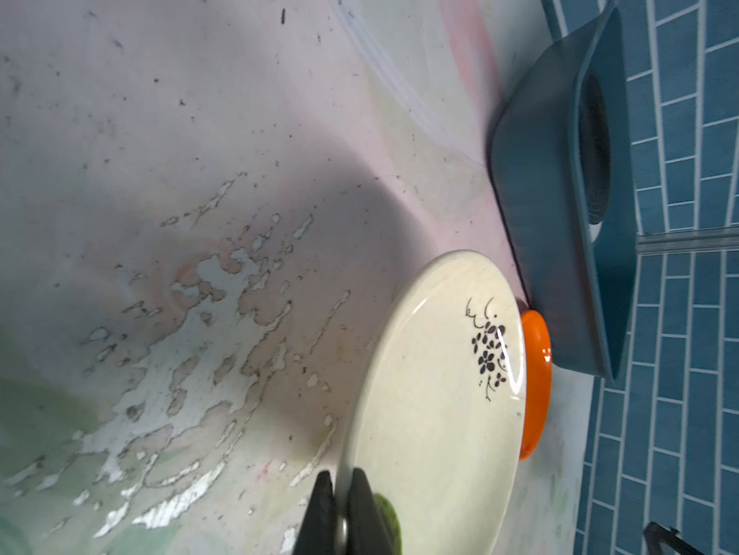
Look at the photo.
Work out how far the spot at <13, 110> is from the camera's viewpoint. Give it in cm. 8.7 centimeters.
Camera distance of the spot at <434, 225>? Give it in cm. 25.3 centimeters.
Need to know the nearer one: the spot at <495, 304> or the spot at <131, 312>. The spot at <131, 312>.
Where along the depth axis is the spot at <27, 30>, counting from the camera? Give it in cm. 9.1 centimeters.
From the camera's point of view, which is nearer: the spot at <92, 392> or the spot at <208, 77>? The spot at <92, 392>.
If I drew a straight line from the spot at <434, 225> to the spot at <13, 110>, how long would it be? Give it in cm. 22.8 centimeters.
